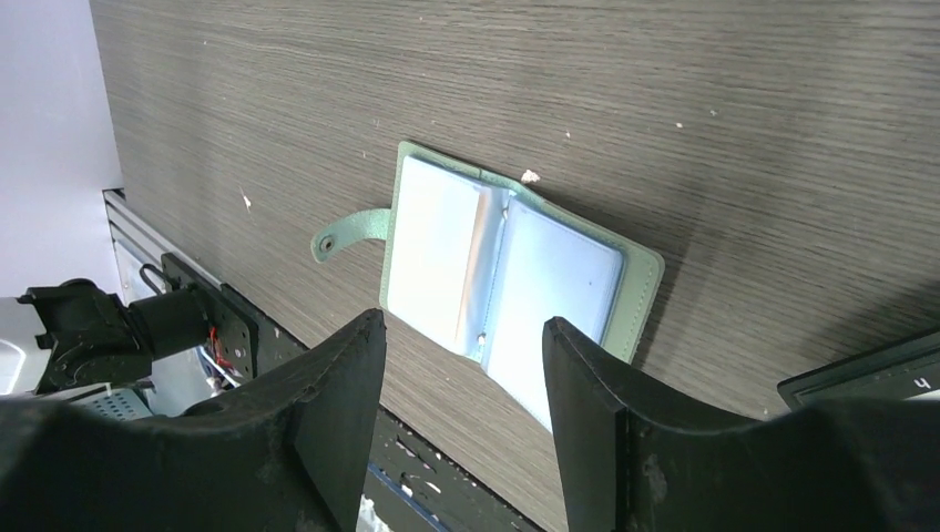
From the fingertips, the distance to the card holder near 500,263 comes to 8.4 centimetres.
